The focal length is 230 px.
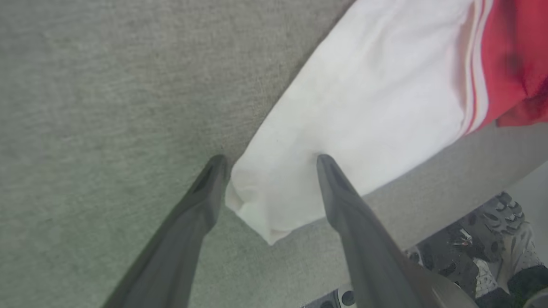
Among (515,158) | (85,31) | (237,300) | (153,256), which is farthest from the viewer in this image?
(515,158)

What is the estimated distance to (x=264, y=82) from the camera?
0.336ft

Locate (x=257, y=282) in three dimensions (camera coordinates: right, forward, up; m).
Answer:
(-0.009, 0.124, -0.068)

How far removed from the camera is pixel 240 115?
102 millimetres

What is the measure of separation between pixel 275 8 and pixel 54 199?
119 millimetres

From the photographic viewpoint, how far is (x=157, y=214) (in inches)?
3.97

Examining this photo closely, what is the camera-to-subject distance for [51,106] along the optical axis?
0.275ft

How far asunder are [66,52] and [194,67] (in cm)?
4.6

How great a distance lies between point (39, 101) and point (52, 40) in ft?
0.076

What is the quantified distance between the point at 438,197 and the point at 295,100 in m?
0.124

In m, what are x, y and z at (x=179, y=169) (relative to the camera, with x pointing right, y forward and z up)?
(-0.040, 0.100, -0.007)

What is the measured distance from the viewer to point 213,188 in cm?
8.5

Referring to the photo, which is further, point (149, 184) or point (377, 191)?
point (377, 191)

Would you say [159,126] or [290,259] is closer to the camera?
[159,126]

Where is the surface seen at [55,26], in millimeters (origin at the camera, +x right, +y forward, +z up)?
(-81, 80, 47)

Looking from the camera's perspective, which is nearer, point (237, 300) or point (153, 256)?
point (153, 256)

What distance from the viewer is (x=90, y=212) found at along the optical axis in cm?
9.3

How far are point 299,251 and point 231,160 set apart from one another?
0.065 m

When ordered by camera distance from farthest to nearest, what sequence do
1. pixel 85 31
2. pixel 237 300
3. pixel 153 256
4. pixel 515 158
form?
pixel 515 158
pixel 237 300
pixel 85 31
pixel 153 256

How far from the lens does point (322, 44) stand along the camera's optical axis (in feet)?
0.337

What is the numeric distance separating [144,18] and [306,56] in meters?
0.068

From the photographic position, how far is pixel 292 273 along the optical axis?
130 millimetres

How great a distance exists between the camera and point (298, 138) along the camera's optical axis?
109mm
